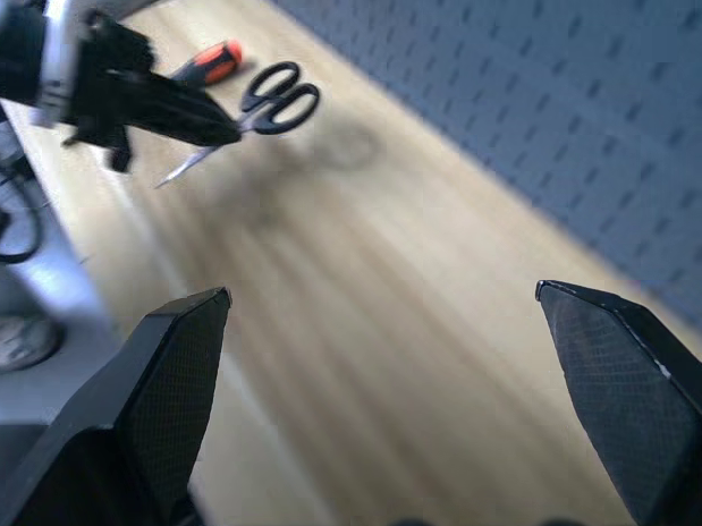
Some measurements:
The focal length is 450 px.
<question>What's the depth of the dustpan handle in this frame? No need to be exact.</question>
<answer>The camera can't see the dustpan handle from here.</answer>
<question>From this vantage point, how far off is the orange-and-black handle? No need to be exact.</question>
<answer>about 407mm</answer>
